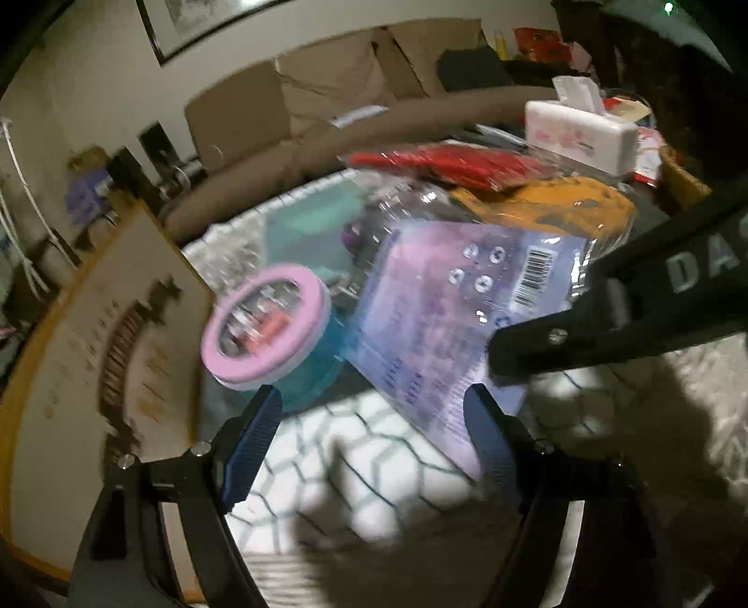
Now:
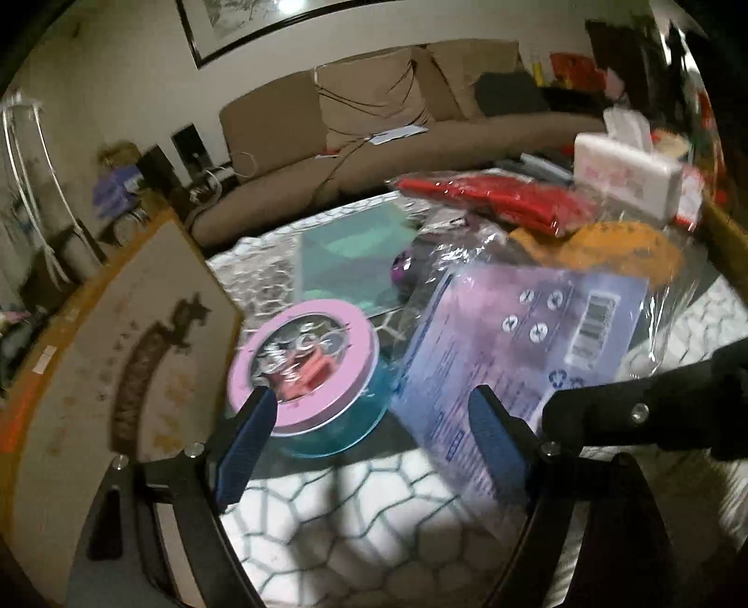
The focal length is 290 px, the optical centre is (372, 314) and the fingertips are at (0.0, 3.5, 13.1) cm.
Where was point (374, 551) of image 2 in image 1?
[340, 494]
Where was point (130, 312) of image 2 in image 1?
[111, 293]
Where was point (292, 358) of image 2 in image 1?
[255, 320]
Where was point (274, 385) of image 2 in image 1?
[240, 345]
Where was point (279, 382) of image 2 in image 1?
[244, 341]
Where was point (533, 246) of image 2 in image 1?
[475, 204]
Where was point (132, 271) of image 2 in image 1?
[111, 259]
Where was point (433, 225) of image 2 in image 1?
[382, 193]
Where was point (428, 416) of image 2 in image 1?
[385, 363]
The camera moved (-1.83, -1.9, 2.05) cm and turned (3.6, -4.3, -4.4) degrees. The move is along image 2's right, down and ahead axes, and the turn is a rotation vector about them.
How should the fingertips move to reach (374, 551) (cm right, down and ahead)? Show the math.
Same point in image 1: (340, 494)
Lens distortion: too large to triangulate
Estimated depth ≈ 12.1 cm
Right of the camera ≈ 0.1 cm
Down from the camera ≈ 13.2 cm
From the fingertips = (right, down, depth) - fingertips = (0.1, 13.2, 12.1) - (0.0, 3.5, 13.1) = (0.1, 9.7, -1.0) cm
Is that point where the fingertips would close? no
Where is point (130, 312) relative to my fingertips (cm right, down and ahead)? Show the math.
Same point in image 1: (111, 293)
Lens distortion: too large to triangulate
Estimated depth ≈ 14.5 cm
Right of the camera ≈ -16.4 cm
Down from the camera ≈ -0.1 cm
From the fingertips = (right, down, depth) - fingertips = (-16.4, -0.1, 14.5) - (0.0, 3.5, 13.1) = (-16.4, -3.6, 1.4) cm
Is that point where the fingertips would close? no
